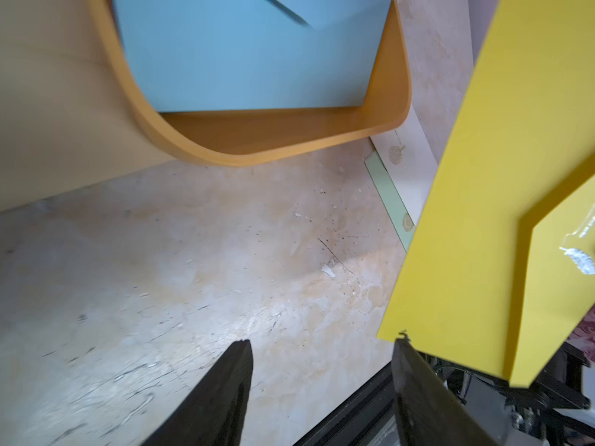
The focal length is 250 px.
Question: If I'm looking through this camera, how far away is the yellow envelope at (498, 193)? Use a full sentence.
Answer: The yellow envelope at (498, 193) appears at a camera distance of 117 mm.

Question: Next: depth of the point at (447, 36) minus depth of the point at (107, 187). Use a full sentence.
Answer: Behind the point at (107, 187), at a greater camera distance, sits the point at (447, 36), by 293 mm.

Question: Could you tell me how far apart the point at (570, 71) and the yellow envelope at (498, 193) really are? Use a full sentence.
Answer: The distance from the point at (570, 71) to the yellow envelope at (498, 193) is 53 mm.

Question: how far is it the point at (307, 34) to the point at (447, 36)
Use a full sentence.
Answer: The actual distance between the point at (307, 34) and the point at (447, 36) is close to 443 mm.

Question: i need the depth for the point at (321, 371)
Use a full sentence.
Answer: The distance between the lens and the point at (321, 371) is 256 mm.

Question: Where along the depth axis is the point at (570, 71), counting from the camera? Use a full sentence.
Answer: Seen from the camera, the point at (570, 71) lies at a depth of 92 mm.

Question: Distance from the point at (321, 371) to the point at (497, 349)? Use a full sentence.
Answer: The point at (321, 371) lies at a distance from the point at (497, 349) of about 158 mm.

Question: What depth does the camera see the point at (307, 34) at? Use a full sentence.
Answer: The z-distance from the camera to the point at (307, 34) is 185 mm.

